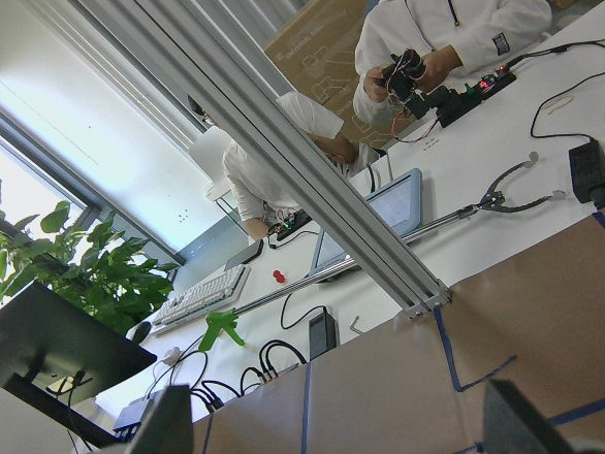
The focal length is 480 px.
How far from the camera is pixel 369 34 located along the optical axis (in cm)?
154.0

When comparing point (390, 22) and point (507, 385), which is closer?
point (507, 385)

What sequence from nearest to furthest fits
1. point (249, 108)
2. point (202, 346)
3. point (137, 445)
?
1. point (137, 445)
2. point (249, 108)
3. point (202, 346)

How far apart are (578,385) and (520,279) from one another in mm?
165

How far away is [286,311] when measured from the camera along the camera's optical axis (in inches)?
43.78

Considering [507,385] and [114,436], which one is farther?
[114,436]

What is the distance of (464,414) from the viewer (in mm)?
548

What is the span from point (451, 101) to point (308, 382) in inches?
30.47

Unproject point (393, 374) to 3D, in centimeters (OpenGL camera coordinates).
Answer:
(12.5, -20.1, -66.0)

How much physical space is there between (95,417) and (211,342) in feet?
1.88

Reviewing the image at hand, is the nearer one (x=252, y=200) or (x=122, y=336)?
(x=122, y=336)

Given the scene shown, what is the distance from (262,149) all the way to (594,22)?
920 mm

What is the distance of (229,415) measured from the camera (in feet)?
2.83

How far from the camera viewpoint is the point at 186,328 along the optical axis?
56.67 inches

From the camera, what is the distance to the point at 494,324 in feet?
1.97

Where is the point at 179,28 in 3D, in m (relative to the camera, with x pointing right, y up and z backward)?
(-0.125, 0.201, -0.481)

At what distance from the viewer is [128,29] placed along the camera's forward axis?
1.568ft

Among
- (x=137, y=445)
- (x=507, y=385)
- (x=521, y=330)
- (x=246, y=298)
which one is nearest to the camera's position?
(x=137, y=445)

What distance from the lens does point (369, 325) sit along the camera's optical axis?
2.894 ft

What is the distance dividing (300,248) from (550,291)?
2.478ft

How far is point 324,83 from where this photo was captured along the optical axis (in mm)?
2975

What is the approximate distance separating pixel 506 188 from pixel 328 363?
0.45 meters

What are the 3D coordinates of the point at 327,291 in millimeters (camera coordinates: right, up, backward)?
(55, -141, -1050)
